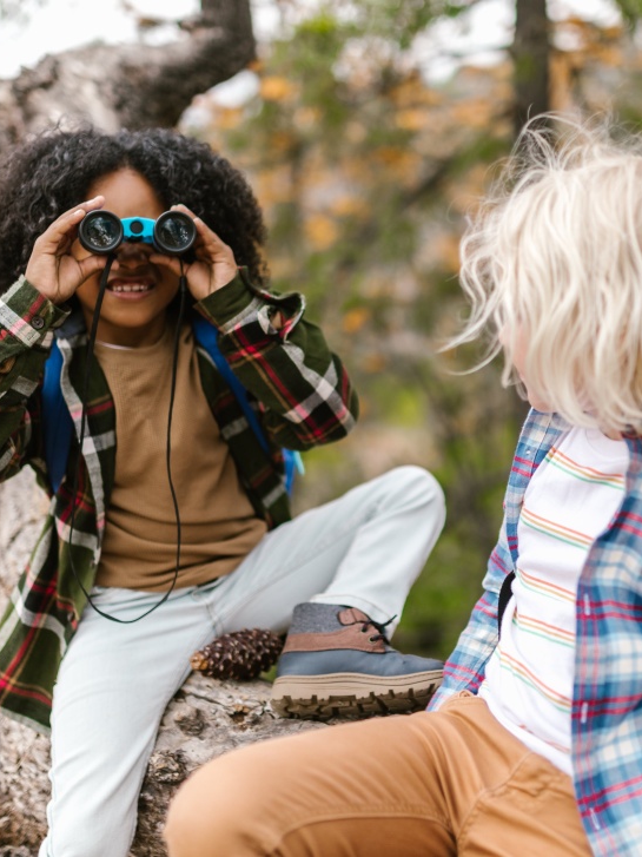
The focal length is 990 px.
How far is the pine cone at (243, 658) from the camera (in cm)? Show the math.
Edges: (193, 655), (279, 654)
Real size ~ 20.8 cm
Size in the image = sqrt((279 - 193)**2 + (655 - 654)**2) = 86 px
Depth = focal length * real size / size in the image = 990 * 20.8 / 86 = 239.4 cm
